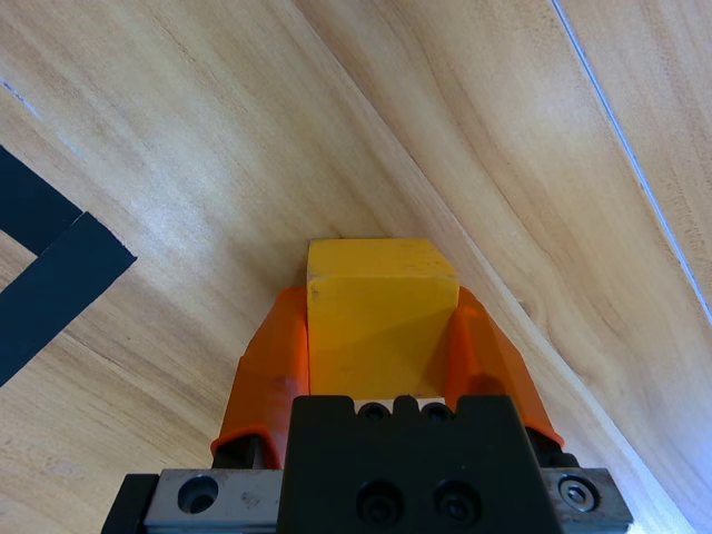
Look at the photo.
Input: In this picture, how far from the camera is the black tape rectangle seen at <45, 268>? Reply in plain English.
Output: Roughly 13.2 centimetres from the viewpoint.
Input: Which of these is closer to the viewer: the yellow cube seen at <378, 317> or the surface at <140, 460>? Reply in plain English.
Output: Closer: the yellow cube seen at <378, 317>
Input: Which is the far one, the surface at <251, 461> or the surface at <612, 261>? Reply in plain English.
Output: I'd go with the surface at <612, 261>.
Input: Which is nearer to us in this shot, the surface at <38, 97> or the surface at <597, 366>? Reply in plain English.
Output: It looks like the surface at <38, 97> is nearer.
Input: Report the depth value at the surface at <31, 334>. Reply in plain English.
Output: 13.8 centimetres from the camera.
